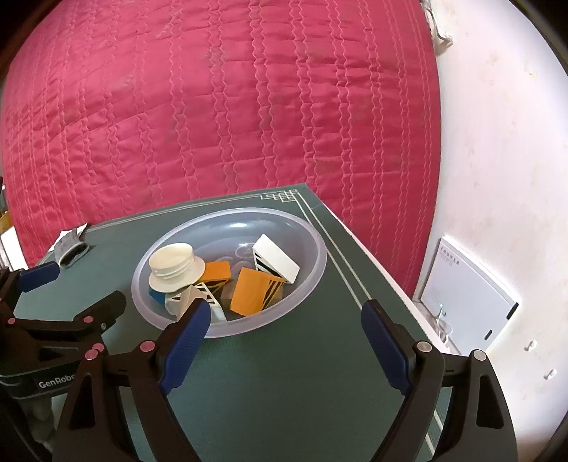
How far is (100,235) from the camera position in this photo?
15.16 inches

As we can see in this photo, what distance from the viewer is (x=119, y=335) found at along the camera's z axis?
16.9 cm

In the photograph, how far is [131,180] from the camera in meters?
0.441

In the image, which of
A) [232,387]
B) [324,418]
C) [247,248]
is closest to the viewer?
[324,418]

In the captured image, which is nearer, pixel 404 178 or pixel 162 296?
pixel 162 296

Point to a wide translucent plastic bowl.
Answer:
(312, 281)

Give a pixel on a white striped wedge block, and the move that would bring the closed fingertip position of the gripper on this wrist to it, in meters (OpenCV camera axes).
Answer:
(275, 263), offset (-0.010, -0.012, 0.100)

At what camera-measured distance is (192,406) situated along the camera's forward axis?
4.63 inches

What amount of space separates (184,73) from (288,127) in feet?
0.938

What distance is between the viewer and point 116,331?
0.564 ft

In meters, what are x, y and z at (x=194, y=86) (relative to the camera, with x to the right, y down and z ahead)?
(-0.204, -0.347, 0.372)

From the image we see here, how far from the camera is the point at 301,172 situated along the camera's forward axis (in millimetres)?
520

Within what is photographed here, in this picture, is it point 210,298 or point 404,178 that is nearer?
point 210,298

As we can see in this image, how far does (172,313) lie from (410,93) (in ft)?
2.390

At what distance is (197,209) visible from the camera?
0.446m

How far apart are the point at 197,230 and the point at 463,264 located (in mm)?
777

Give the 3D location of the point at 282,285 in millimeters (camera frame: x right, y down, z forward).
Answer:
(-2, 44, 212)

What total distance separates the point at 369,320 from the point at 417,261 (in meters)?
0.805

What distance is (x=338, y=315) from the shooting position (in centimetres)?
19.0
